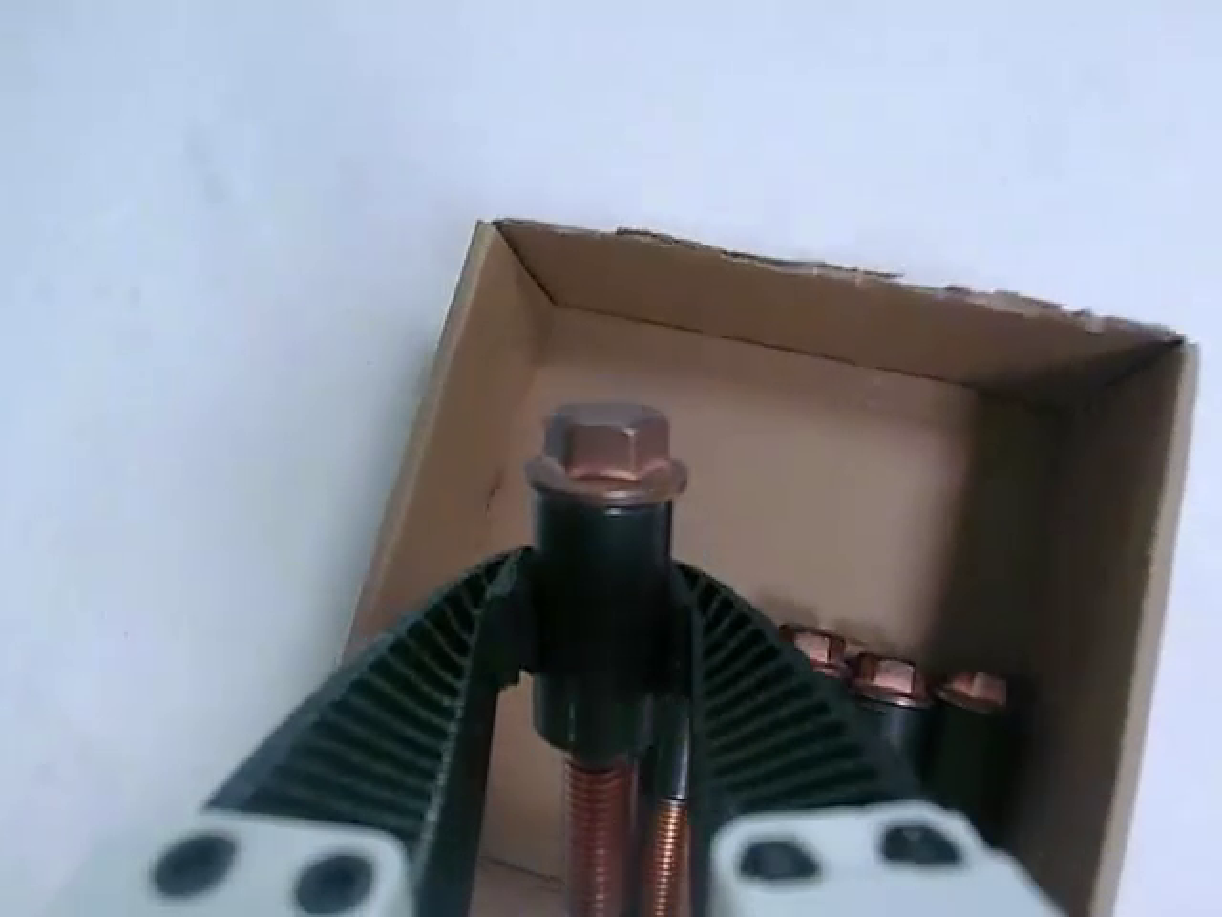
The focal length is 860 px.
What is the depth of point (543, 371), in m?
0.243
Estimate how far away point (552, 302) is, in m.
0.245
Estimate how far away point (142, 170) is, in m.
0.281
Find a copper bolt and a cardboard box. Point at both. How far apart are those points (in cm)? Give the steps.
Copper bolt: at (604, 457), depth: about 11.7 cm
Cardboard box: at (940, 472), depth: about 22.2 cm
Difference in the image plane: about 8.4 cm
Depth difference = 22.2 - 11.7 = 10.5 cm
Total distance = sqrt(difference in the image plane^2 + depth difference^2) = sqrt(8.4^2 + 10.5^2) = 13.4 cm
